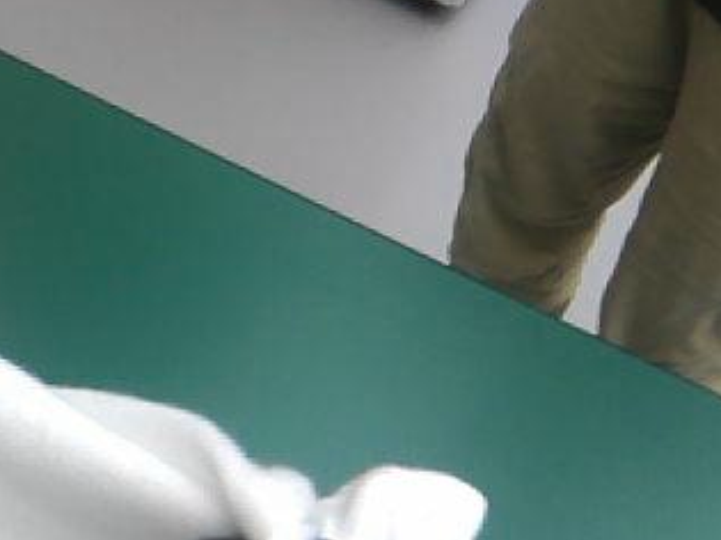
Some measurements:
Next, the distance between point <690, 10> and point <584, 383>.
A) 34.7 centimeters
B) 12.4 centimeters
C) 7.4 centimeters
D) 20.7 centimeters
A

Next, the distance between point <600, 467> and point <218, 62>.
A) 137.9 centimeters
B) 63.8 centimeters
A

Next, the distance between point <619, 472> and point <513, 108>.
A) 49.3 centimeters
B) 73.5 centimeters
A

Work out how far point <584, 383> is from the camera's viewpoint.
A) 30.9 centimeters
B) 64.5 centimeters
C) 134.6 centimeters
B

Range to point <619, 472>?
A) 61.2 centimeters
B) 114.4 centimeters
A

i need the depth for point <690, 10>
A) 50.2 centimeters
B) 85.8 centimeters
B

